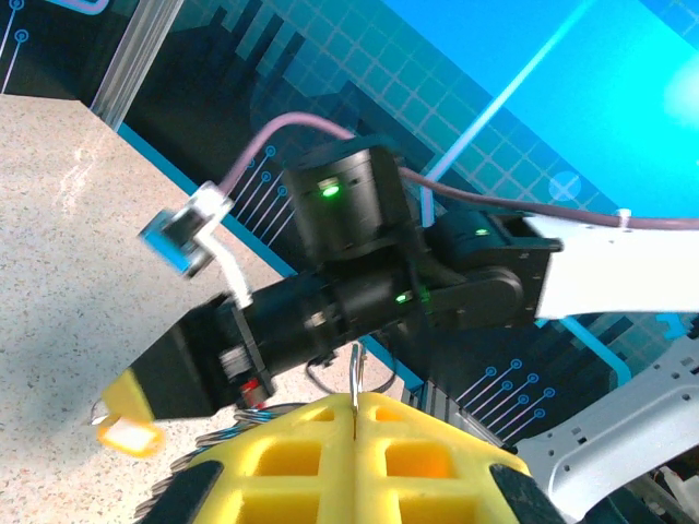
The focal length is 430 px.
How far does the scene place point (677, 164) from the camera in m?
0.570

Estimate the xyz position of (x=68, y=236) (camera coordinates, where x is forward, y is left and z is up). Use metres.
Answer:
(0.459, 0.307, 0.027)

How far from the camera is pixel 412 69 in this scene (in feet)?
2.024

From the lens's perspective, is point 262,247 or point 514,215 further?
point 262,247

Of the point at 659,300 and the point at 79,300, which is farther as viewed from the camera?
the point at 79,300

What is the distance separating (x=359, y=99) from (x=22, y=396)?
0.547 meters

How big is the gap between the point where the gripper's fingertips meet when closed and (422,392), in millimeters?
661

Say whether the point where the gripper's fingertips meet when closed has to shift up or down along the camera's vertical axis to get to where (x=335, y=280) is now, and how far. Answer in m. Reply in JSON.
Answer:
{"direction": "up", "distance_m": 0.023}

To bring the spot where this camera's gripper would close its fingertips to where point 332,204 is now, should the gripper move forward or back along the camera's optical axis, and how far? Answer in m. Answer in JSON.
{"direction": "forward", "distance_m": 0.144}

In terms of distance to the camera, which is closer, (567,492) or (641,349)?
(567,492)

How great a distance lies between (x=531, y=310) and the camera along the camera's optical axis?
260 mm

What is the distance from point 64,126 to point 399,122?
48.9cm

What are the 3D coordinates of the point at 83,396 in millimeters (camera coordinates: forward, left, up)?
(342, 216, -110)

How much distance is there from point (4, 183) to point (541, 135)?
669mm

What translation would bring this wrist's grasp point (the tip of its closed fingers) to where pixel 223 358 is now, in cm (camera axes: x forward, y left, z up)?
(14.0, 7.1, -1.9)

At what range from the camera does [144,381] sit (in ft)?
0.800

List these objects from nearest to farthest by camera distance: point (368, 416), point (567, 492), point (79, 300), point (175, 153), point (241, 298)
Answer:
1. point (368, 416)
2. point (241, 298)
3. point (567, 492)
4. point (79, 300)
5. point (175, 153)

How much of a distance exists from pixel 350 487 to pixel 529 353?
2.313 feet

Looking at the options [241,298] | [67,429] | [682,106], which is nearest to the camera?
[241,298]

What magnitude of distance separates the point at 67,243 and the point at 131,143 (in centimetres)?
34.3

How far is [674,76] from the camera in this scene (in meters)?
0.544

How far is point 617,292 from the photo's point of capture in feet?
0.868

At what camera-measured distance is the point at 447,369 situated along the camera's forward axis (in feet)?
2.388

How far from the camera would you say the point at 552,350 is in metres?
0.680

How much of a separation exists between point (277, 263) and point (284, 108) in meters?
0.255

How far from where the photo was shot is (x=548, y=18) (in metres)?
0.558

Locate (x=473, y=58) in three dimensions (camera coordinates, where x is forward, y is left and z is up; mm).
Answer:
(593, -174, 285)
